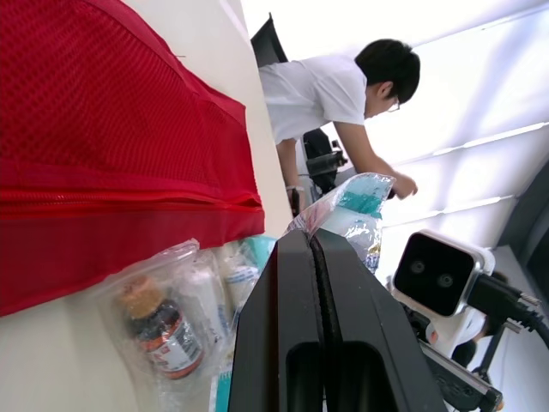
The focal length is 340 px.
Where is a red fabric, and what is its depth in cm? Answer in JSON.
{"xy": [105, 118], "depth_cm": 17.3}
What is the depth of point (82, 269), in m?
0.149
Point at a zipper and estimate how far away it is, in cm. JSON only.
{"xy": [18, 203], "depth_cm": 11.9}
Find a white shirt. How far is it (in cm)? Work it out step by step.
Position in the image: (315, 92)
Edge pixels: (309, 59), (323, 124)
Span in the image = sqrt((323 - 309)**2 + (124 - 59)**2) = 66 px
Physical span ~ 19.9 cm
Depth = focal length * physical span / span in the image = 340 * 19.9 / 66 = 102.5 cm
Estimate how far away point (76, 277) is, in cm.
14.6
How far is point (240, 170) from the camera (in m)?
0.384
